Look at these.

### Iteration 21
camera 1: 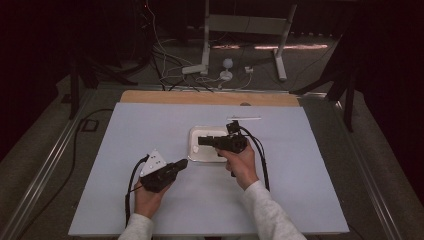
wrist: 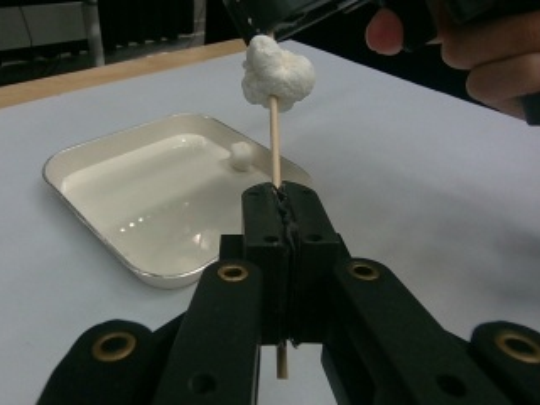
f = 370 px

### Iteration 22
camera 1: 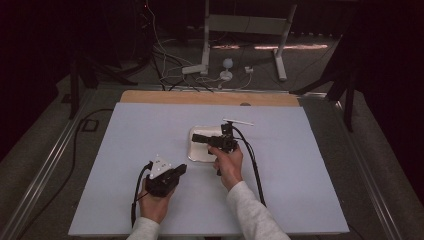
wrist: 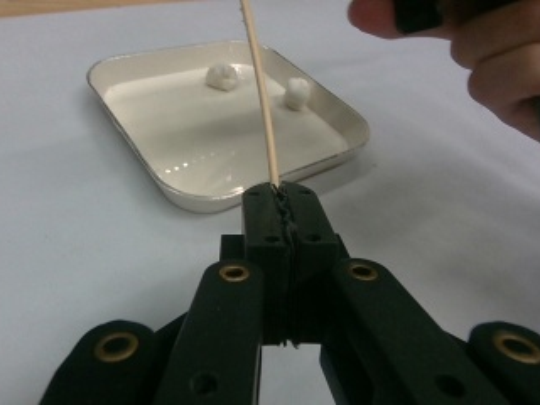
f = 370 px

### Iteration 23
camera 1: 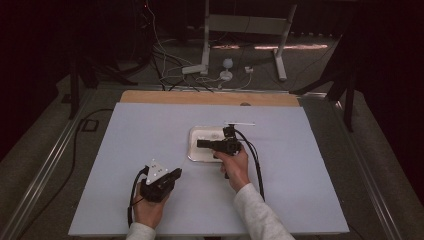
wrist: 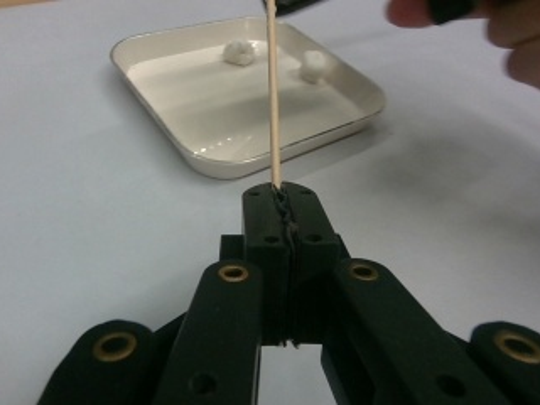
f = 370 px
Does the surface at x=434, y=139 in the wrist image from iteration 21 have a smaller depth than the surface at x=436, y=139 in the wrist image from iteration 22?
No
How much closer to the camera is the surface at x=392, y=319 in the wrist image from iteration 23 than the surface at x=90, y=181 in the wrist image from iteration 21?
7.8 inches
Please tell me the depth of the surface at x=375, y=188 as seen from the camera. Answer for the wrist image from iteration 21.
12.3 inches
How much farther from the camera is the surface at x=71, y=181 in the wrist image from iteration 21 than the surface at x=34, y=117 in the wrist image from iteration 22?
1.5 inches
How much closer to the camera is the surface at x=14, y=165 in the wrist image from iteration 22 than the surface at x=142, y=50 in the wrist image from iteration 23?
2.9 inches
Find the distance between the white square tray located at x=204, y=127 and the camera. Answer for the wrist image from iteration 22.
9.5 inches
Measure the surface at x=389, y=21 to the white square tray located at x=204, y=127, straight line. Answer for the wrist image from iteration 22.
5.3 inches
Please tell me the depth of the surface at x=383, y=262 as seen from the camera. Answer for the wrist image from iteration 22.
7.8 inches
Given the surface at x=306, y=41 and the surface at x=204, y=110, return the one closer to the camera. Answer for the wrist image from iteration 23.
The surface at x=204, y=110
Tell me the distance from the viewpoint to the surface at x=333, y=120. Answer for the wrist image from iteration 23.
10.0 inches
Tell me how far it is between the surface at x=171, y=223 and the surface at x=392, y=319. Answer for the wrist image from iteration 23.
5.4 inches
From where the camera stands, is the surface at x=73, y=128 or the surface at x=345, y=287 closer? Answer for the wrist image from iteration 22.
The surface at x=345, y=287
